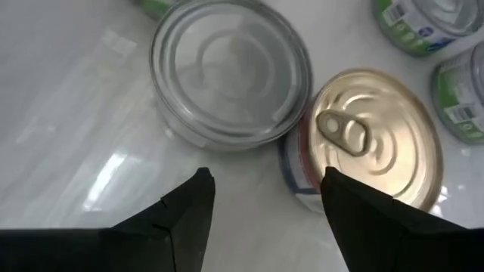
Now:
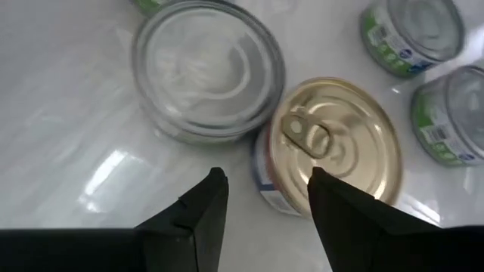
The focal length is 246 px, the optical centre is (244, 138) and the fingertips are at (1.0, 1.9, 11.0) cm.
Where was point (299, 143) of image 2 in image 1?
[338, 142]
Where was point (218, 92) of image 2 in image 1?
[244, 97]
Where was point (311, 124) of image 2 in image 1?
[346, 120]
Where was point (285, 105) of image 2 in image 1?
[319, 103]
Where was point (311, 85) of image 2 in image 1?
[342, 79]
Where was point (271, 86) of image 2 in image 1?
[299, 85]
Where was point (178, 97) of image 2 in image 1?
[202, 103]
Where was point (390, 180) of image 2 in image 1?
[430, 173]
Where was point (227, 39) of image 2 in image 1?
[248, 39]
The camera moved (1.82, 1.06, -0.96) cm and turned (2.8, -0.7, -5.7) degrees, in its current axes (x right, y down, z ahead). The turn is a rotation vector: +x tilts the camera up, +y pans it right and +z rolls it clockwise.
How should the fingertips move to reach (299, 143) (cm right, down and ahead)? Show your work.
Same point in image 1: (338, 142)
Lens distortion: small
Without the rotation = (338, 142) rotated by (-2.8, 0.7, 5.7) degrees = (340, 164)
Disparity in x = 340 − 299 = 41 px
Pixels from centre = 340 − 244 = 96 px
Depth = (focal length × move right − pixels from centre × move ahead) / disparity = (246 × 1.82 − 96 × (-0.96)) / 41 = (447.72 − (-92.16)) / 41 = 539.88 / 41 = 13.2 cm
Right of the camera = (x − centre x) × depth / focal length = (299 − 244) × 13.2 / 246 = 3.0 cm
Down from the camera = (y − centre y) × depth / focal length = (143 − 138) × 13.2 / 246 = 0.3 cm
Offset = (right, down, depth) − fingertips = (3.0, 0.3, 13.2) − (1.0, 1.9, 11.0) = (2.0, -1.6, 2.2) cm
Would closing now pinch that exact spot? no
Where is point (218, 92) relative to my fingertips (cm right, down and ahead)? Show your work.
Same point in image 1: (244, 97)
Lens distortion: small
Without the rotation = (244, 97) rotated by (-2.8, 0.7, 5.7) degrees = (250, 110)
Disparity in x = 250 − 218 = 32 px
Pixels from centre = 250 − 244 = 6 px
Depth = (focal length × move right − pixels from centre × move ahead) / disparity = (246 × 1.82 − 6 × (-0.96)) / 32 = (447.72 − (-5.76)) / 32 = 453.48 / 32 = 14.2 cm
Right of the camera = (x − centre x) × depth / focal length = (218 − 244) × 14.2 / 246 = -1.5 cm
Down from the camera = (y − centre y) × depth / focal length = (92 − 138) × 14.2 / 246 = -2.7 cm
Offset = (right, down, depth) − fingertips = (-1.5, -2.7, 14.2) − (1.0, 1.9, 11.0) = (-2.5, -4.6, 3.2) cm
Would closing now pinch that exact spot? no
